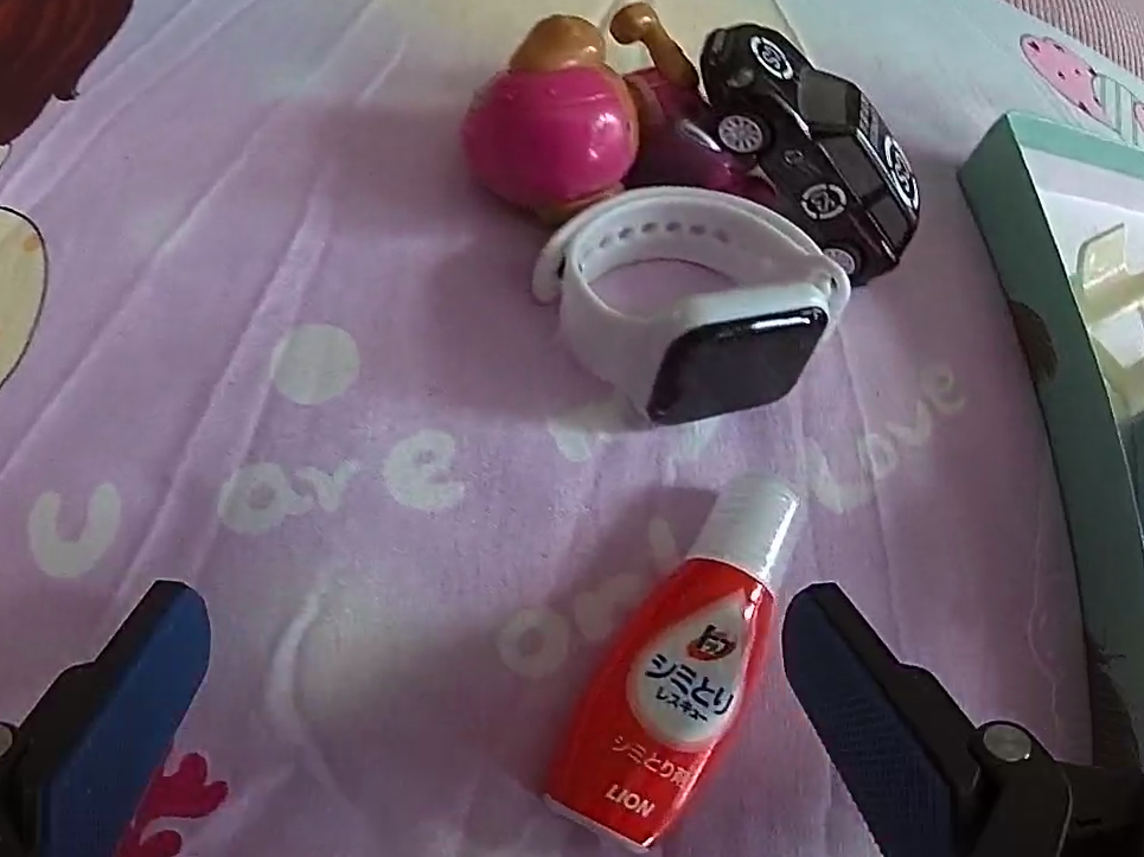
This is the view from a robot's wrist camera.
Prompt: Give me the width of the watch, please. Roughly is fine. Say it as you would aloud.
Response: Fifty-seven millimetres

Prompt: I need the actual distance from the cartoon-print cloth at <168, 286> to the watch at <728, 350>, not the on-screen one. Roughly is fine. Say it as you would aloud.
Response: One hundred nineteen millimetres

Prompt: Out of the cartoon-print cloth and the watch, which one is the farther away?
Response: The cartoon-print cloth

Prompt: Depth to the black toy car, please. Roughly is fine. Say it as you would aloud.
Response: One hundred thirty-nine millimetres

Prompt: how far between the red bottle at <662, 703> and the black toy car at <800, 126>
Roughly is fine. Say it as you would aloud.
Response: One hundred eighteen millimetres

